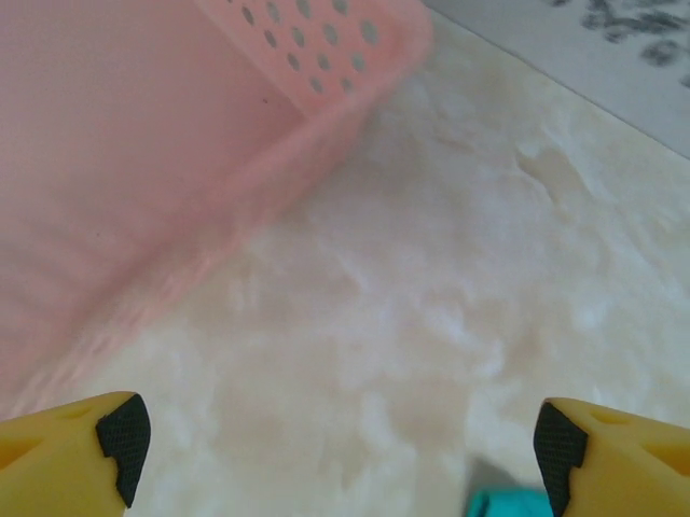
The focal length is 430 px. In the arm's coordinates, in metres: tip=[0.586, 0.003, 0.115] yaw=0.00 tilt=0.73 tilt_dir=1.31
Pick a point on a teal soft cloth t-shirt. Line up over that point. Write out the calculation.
Teal soft cloth t-shirt: at (504, 501)
Going straight down, the gripper lands at: (291, 393)
Offset right in the picture ≈ 0.093 m
Offset up in the picture ≈ -0.045 m
Picture right, in the arm's axes = (cos(yaw), sin(yaw)) = (cos(0.00), sin(0.00)) = (1.000, 0.000)
Picture up, in the arm's axes = (-sin(yaw), cos(yaw)) = (0.000, 1.000)
Move = offset right * picture right + offset up * picture up = 0.093 * (1.000, 0.000) + (-0.045) * (0.000, 1.000) = (0.093, -0.045) m
Target = tip + move = (0.586, 0.003) + (0.093, -0.045) = (0.679, -0.042) m
Distance to move = sqrt(0.093^2 + (-0.045)^2) = 0.103 m
Lined up before the move (within 0.02 m)? 0.103 >= 0.02, so no
